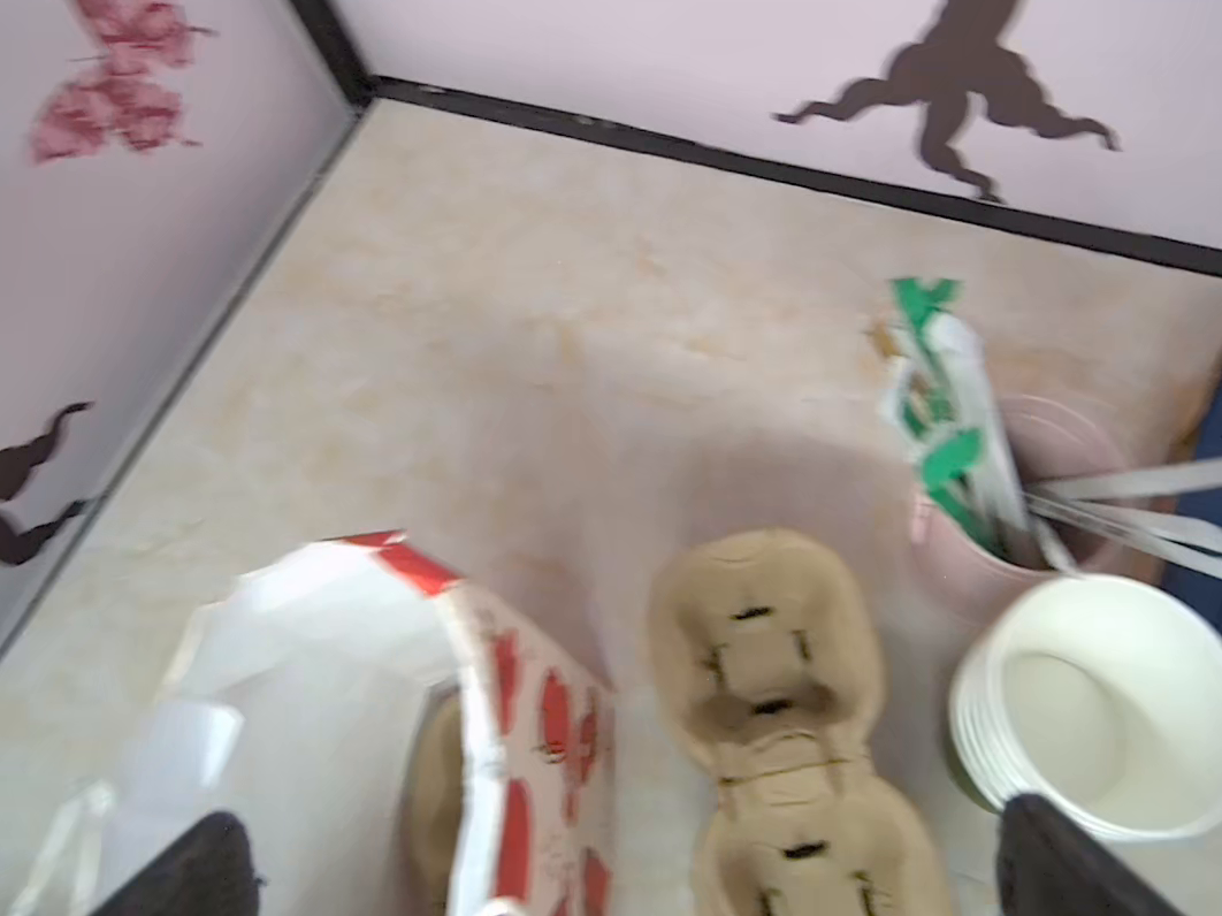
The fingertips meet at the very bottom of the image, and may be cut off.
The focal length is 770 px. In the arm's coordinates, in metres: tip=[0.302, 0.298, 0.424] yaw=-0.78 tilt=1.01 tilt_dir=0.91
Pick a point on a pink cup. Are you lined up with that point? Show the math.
Pink cup: at (1063, 447)
Where the gripper would land if lowered vertically: (753, 890)
Error right in the image ≈ 0.189 m
Error up in the image ≈ 0.204 m
Image right, in the arm's axes = (cos(yaw), sin(yaw)) = (cos(-0.78), sin(-0.78)) = (0.711, -0.703)
Image up, in the arm's axes = (-sin(yaw), cos(yaw)) = (0.703, 0.711)
Move = error right * image right + error up * image up = 0.189 * (0.711, -0.703) + 0.204 * (0.703, 0.711) = (0.278, 0.012) m
New position = tip + move = (0.302, 0.298) + (0.278, 0.012) = (0.580, 0.310) m
Length of the move = sqrt(0.278^2 + 0.012^2) = 0.278 m
Lined up (within 0.02 m)? 0.278 >= 0.02, so no
